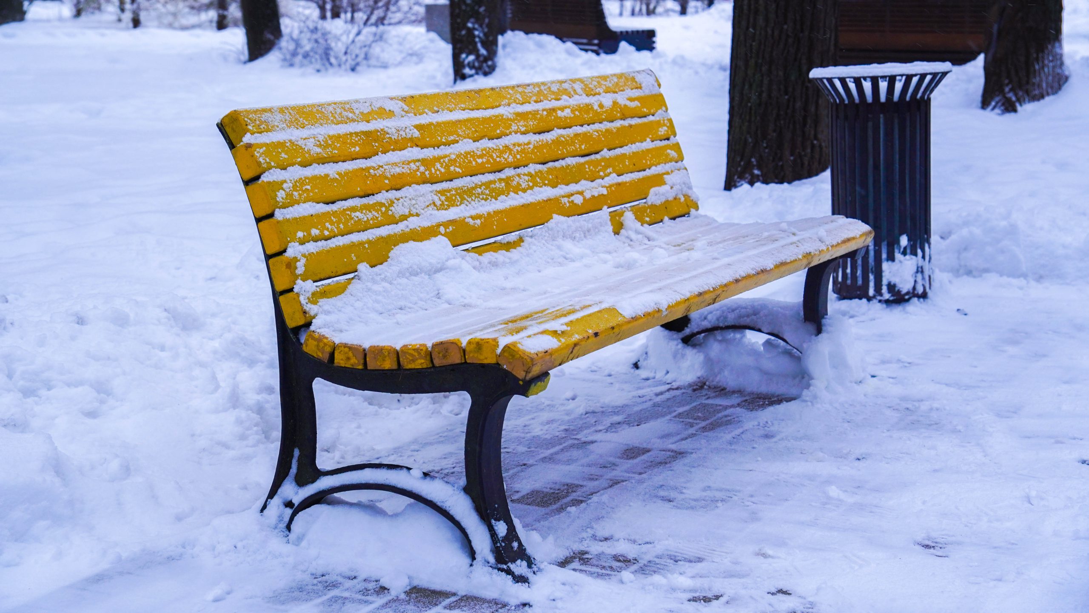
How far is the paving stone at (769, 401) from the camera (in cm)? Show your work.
Endpoints: (736, 406), (796, 398)
Real span ≈ 21.7 cm
Span in the image = √((796 - 736)² + (406 - 398)²) = 61 px
Focal length ≈ 980 px
Distance from the camera = focal length × real span / span in the image = 980 × 21.7 / 61 = 348.6 cm
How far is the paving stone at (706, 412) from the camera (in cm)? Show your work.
Endpoints: (674, 417), (731, 405)
Real span ≈ 20.6 cm
Span in the image = √((731 - 674)² + (417 - 405)²) = 58 px
Distance from the camera = focal length × real span / span in the image = 980 × 20.6 / 58 = 348.1 cm
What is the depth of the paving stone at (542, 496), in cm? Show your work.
Endpoints: (513, 502), (581, 484)
Real span ≈ 20.3 cm
Span in the image = √((581 - 513)² + (502 - 484)²) = 70 px
Distance from the camera = focal length × real span / span in the image = 980 × 20.3 / 70 = 284.2 cm
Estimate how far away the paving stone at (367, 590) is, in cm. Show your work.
Endpoints: (345, 589), (390, 594)
Real span ≈ 10.7 cm
Span in the image = √((390 - 345)² + (594 - 589)²) = 45 px
Distance from the camera = focal length × real span / span in the image = 980 × 10.7 / 45 = 233.0 cm
